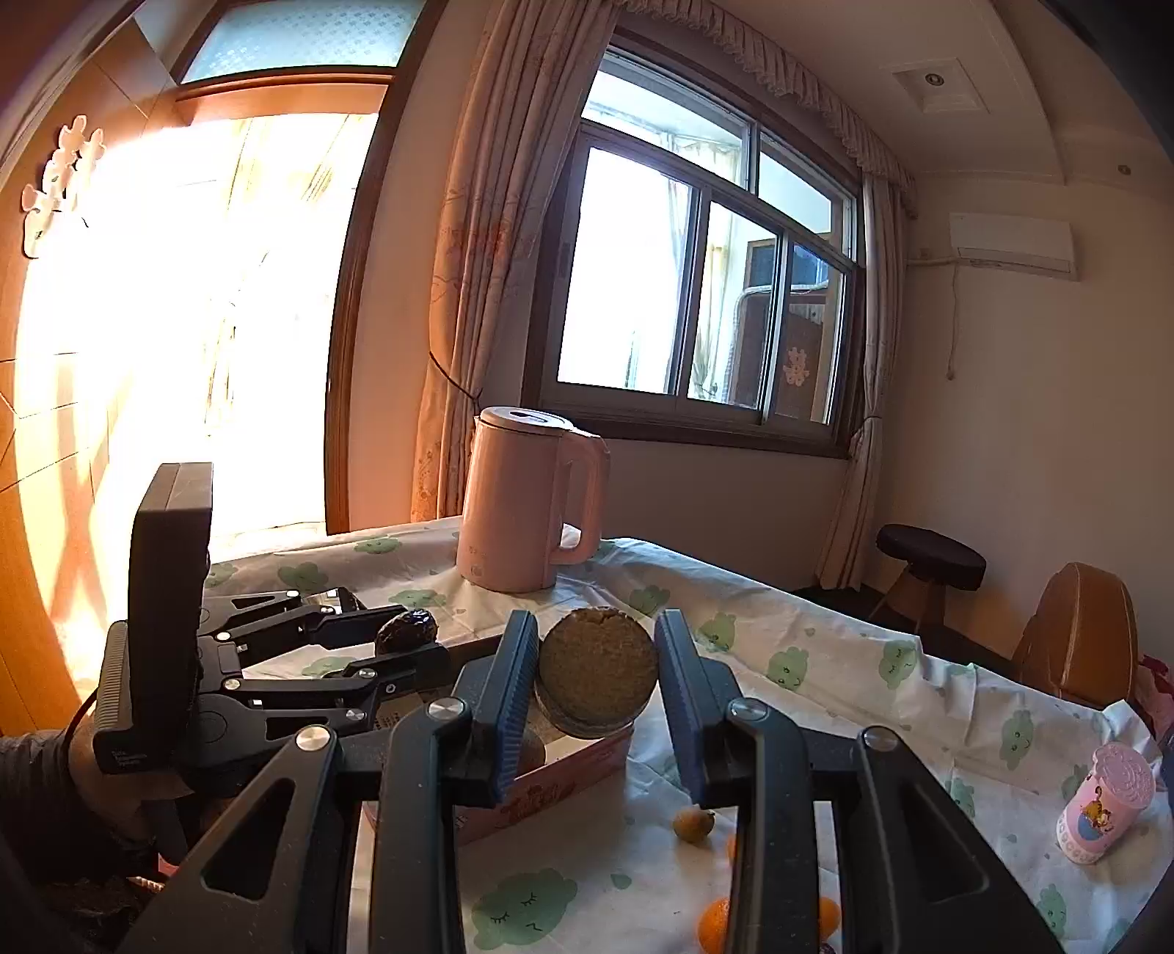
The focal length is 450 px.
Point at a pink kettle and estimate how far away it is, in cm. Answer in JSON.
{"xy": [511, 548], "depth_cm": 54.8}
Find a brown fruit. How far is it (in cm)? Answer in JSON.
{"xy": [695, 823], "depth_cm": 23.5}
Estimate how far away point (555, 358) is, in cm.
131.1
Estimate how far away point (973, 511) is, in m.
1.746
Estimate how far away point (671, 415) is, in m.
1.615
